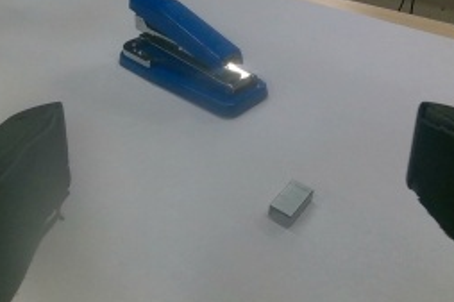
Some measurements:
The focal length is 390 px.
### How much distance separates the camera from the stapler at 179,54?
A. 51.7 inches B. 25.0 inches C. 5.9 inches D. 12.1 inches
D

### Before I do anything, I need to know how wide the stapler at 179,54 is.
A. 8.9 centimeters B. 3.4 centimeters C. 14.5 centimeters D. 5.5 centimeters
D

